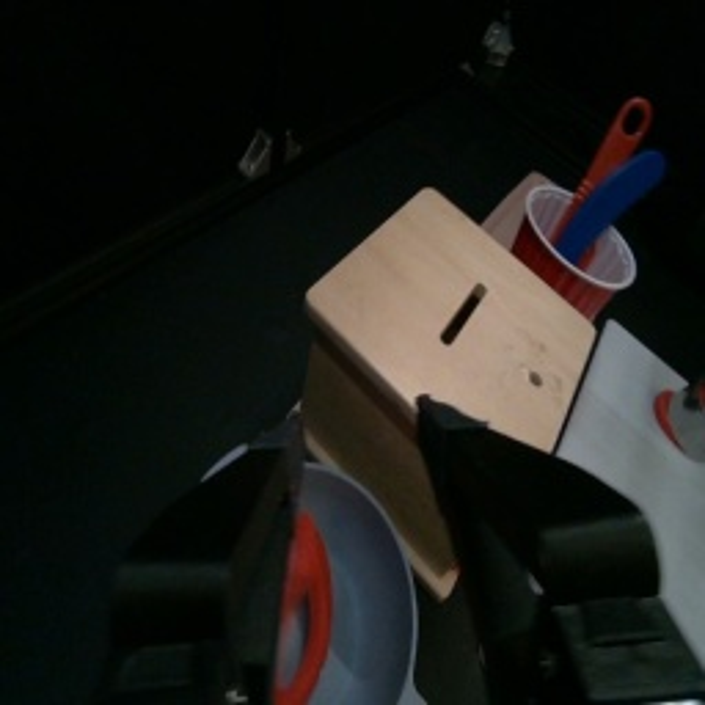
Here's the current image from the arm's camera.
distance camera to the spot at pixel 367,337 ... 25.6 centimetres.
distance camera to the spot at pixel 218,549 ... 7.4 centimetres.
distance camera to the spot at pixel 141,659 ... 6.8 centimetres.
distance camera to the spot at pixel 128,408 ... 35.4 centimetres.
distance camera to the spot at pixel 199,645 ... 6.9 centimetres.
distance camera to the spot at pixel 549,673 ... 7.3 centimetres.
